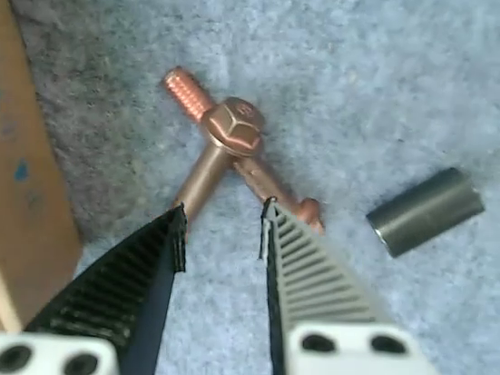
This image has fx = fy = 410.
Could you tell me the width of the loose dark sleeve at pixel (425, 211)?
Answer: Best guess: 0.018 m.
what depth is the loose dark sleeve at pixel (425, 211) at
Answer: Somewhere near 0.139 m.
